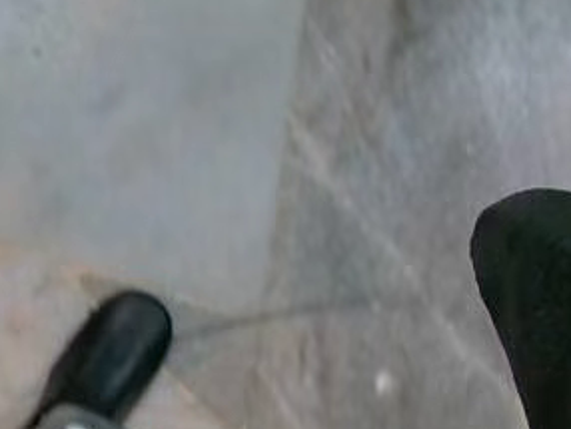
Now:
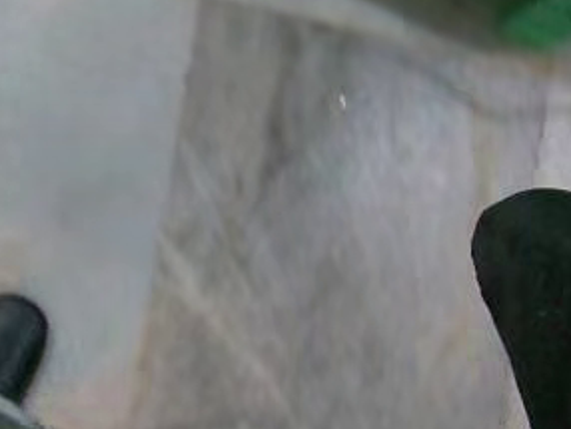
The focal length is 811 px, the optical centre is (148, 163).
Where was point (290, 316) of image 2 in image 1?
[421, 194]
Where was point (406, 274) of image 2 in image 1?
[539, 152]
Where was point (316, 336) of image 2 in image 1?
[448, 214]
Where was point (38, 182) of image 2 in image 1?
[167, 64]
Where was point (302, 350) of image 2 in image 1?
[434, 228]
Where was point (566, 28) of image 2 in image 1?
out of view
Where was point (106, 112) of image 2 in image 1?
out of view
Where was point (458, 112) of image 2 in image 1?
out of view
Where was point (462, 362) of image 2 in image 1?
out of view
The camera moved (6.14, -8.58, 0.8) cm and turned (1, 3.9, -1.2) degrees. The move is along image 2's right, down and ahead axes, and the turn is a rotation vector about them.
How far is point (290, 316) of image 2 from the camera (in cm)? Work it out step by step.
Match in image 1: (421, 194)
Lens distortion: small
Corrected for the turn = (421, 194) rotated by (-1, -3.9, 1.2) degrees = (360, 212)
Disparity in y = 212 - 316 = -104 px
Pixels from centre = 212 - 163 = 49 px
Depth = (focal length · move down - pixels from centre · move ahead) / disparity = (811 · (-8.58) - 49 · 0.8) / (-104) = (-6958.38 - 39.2) / (-104) = -6997.58 / (-104) = 67.3 cm
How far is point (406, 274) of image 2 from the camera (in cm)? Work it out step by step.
Match in image 1: (539, 152)
Lens distortion: small
Corrected for the turn = (539, 152) rotated by (-1, -3.9, 1.2) degrees = (473, 174)
Disparity in y = 174 - 274 = -100 px
Pixels from centre = 174 - 163 = 11 px
Depth = (focal length · move down - pixels from centre · move ahead) / disparity = (811 · (-8.58) - 11 · 0.8) / (-100) = (-6958.38 - 8.8) / (-100) = -6967.18 / (-100) = 69.7 cm
